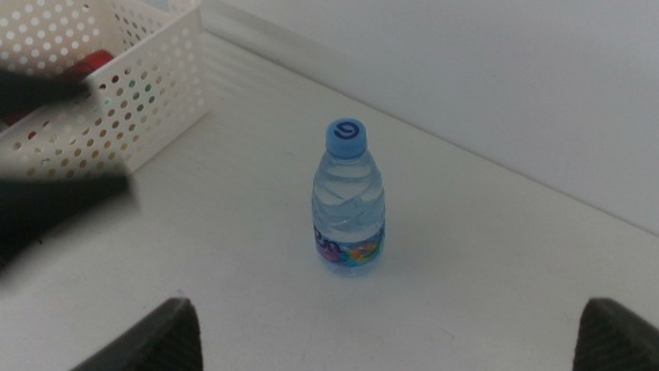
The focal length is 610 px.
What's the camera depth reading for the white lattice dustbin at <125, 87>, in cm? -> 59.2
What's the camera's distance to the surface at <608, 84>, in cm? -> 54.0
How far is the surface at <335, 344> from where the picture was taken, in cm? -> 54.8
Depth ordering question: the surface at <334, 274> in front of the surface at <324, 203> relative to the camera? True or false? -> false
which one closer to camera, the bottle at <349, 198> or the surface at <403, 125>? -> bottle at <349, 198>
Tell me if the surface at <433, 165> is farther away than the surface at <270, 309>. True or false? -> true
